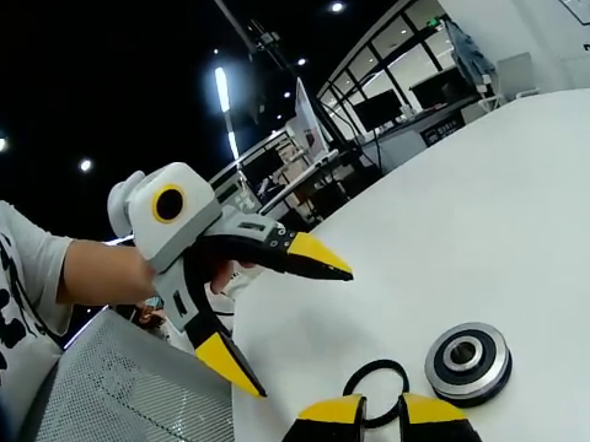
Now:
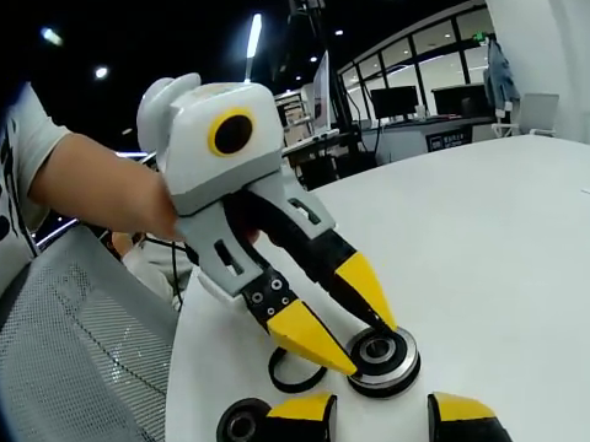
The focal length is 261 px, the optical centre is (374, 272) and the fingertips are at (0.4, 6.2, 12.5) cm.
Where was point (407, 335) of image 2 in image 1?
[491, 330]
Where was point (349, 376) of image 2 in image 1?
[437, 389]
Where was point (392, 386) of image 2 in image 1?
[488, 390]
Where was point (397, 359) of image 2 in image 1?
[487, 359]
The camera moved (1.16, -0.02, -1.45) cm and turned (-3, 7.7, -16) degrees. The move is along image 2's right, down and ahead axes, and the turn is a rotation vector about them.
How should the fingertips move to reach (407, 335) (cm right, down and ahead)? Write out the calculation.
Match in image 1: (491, 330)
Lens distortion: too large to triangulate
Depth ≈ 14.3 cm
Right of the camera = (x - centre x) · depth / focal length = (407 - 374) · 14.3 / 261 = 1.8 cm
Down from the camera = (y - centre y) · depth / focal length = (335 - 272) · 14.3 / 261 = 3.5 cm
From the fingertips = (right, down, depth) - fingertips = (1.8, 3.5, 14.3) - (0.4, 6.2, 12.5) = (1.4, -2.7, 1.8) cm
If I closed now, would that point be between the fingertips? no
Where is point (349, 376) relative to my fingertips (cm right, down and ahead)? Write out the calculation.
Match in image 1: (437, 389)
Lens distortion: too large to triangulate
Depth ≈ 13.1 cm
Right of the camera ≈ -1.3 cm
Down from the camera ≈ 5.5 cm
From the fingertips = (right, down, depth) - fingertips = (-1.3, 5.5, 13.1) - (0.4, 6.2, 12.5) = (-1.7, -0.7, 0.6) cm
If I closed now, would that point be between the fingertips? maybe
